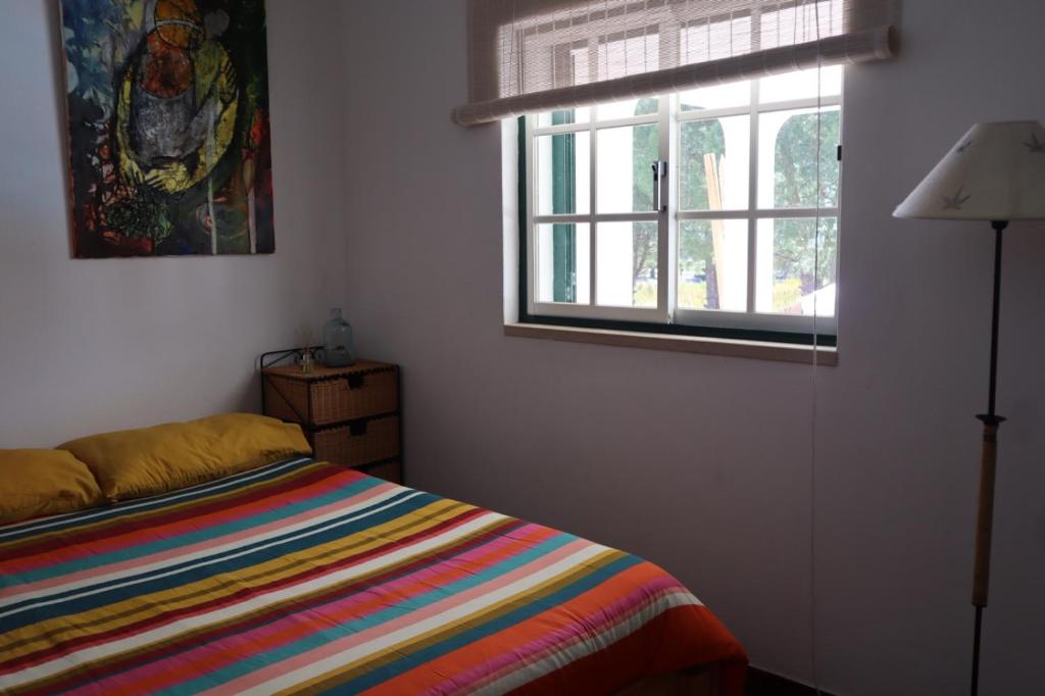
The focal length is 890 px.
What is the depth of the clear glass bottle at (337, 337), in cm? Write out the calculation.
Endpoints: (339, 308), (339, 366)
Real size ~ 23.9 cm
Apparent size = 366 - 308 = 58 px
Distance = focal length * real size / apparent size = 890 * 23.9 / 58 = 366.7 cm
